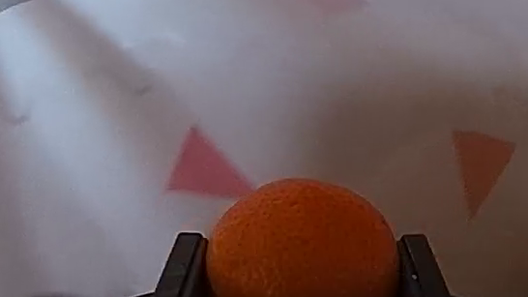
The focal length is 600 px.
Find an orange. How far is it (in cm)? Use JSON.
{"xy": [301, 257], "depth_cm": 10.1}
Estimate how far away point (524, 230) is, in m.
0.164
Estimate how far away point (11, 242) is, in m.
0.128
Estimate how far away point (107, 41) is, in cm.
17.3
